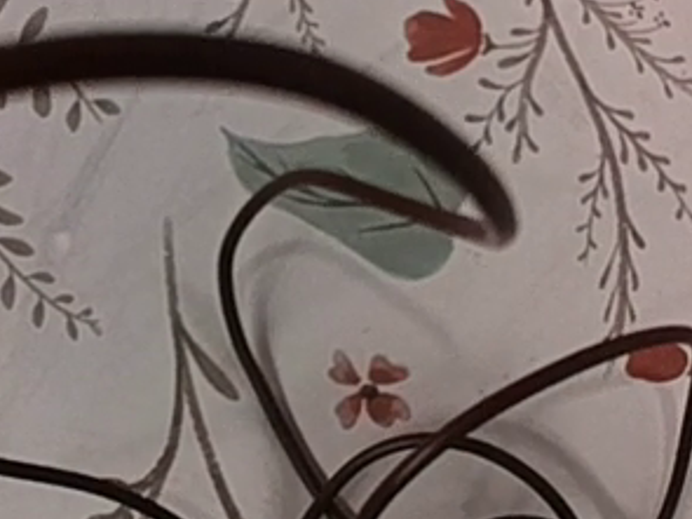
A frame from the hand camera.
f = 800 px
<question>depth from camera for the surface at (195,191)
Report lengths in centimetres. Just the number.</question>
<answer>10.9</answer>
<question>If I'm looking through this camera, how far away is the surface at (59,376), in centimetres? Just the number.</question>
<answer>10.8</answer>
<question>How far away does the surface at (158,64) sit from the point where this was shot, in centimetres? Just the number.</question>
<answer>11.3</answer>
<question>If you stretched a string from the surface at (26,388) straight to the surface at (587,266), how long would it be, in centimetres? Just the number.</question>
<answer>8.0</answer>
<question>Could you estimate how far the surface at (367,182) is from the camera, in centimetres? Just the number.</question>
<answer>10.7</answer>
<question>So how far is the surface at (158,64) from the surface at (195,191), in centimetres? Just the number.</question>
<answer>2.1</answer>
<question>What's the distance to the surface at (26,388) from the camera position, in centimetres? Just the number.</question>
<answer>10.8</answer>
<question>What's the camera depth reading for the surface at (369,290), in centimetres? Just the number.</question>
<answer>10.4</answer>
